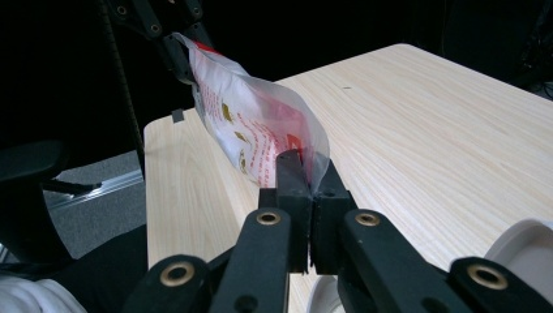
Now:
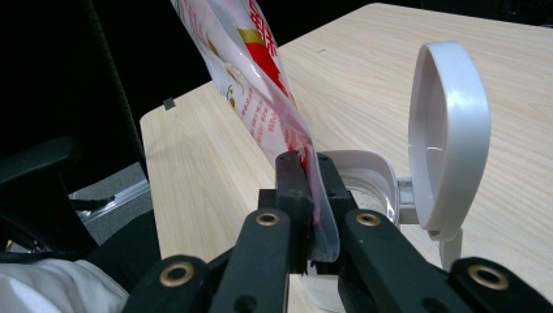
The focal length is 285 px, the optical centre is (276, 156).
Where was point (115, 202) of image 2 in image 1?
[101, 190]
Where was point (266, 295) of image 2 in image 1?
on the gripper
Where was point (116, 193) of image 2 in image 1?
[104, 180]
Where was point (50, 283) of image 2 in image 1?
out of view
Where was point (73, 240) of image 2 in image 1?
[49, 249]
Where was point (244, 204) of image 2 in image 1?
hidden
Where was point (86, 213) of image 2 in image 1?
[69, 196]
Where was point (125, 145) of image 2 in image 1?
[122, 134]
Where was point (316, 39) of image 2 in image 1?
[341, 73]
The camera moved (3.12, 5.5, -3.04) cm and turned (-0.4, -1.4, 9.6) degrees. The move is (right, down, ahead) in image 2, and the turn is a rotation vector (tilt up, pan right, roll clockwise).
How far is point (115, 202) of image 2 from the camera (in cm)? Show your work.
In image 1: (101, 190)
Lens distortion: small
Without the rotation = (101, 190) rotated by (0.4, 1.4, -9.6) degrees = (118, 215)
Shift in y = 215 - 202 = 13 px
Pixels from centre = 215 - 156 = 59 px
Depth = (focal length * move down - pixels from centre * move ahead) / shift = (285 * 5.5 - 59 * (-3.04)) / 13 = (1567.5 - (-179.36)) / 13 = 1746.86 / 13 = 134.4 cm
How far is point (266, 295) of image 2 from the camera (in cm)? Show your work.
In image 1: it moves with the camera, so can't triangulate
Depth: about 4.9 cm
